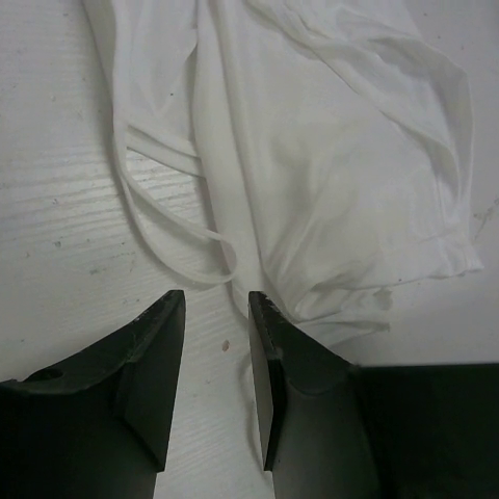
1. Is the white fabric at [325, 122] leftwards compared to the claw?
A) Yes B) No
B) No
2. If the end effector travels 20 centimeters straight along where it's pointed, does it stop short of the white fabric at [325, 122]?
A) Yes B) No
B) No
